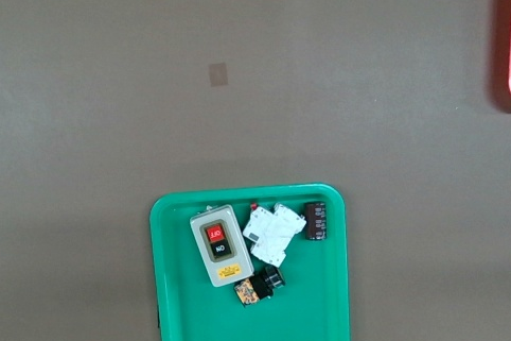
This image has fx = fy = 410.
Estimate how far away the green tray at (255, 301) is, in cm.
57.3
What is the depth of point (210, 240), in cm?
53.5
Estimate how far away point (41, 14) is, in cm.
55.1
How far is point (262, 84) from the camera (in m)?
0.555
